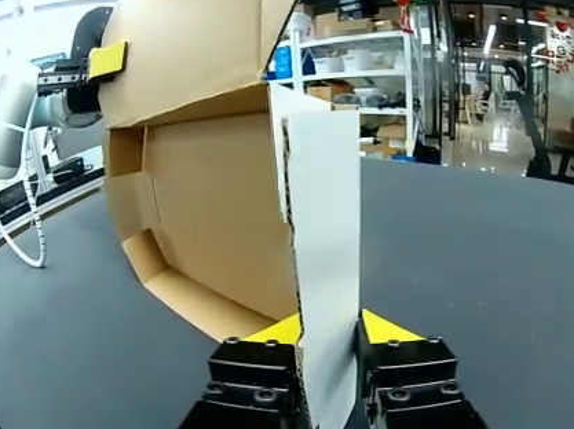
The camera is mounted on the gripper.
[request] How far into the scene is pixel column 258, row 355, counting from the camera? In cm, please.
[reply] 8.2
[request] Pixel column 203, row 110 and pixel column 348, row 26: which of them is farther from the lens?
[reply] pixel column 348, row 26
[request] Along the viewing direction, how far away is pixel column 366, row 117? In cm, please.
[reply] 277.3
[request] 9 centimetres: is pixel column 207, row 165 farther than that from the camera? Reply YES or NO.
[reply] YES
[request] Pixel column 402, row 63 or pixel column 112, row 242: which one is nearer the camera?
[reply] pixel column 112, row 242
[request] Please estimate how far pixel column 366, row 117 lies from pixel column 348, row 26. In cm, please.
[reply] 96.6
